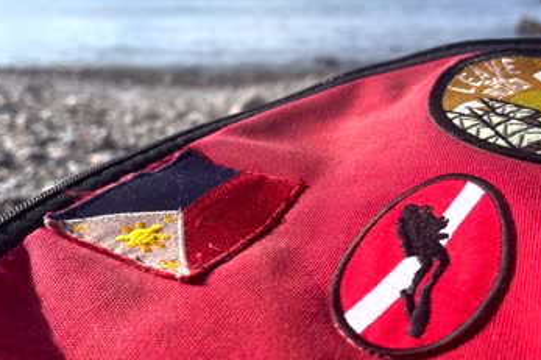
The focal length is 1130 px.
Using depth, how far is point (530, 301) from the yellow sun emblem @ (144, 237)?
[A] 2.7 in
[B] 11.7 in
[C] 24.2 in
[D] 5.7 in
D
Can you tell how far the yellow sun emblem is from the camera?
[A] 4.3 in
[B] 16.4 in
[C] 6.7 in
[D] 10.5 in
B
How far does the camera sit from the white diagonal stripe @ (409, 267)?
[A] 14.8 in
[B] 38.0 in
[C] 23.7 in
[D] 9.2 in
A
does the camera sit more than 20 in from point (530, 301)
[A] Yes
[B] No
B
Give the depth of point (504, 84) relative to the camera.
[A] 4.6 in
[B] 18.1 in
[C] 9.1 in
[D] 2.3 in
B
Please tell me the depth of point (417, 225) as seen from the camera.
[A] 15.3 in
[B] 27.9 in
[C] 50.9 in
A
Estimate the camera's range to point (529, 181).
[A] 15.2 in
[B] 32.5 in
A
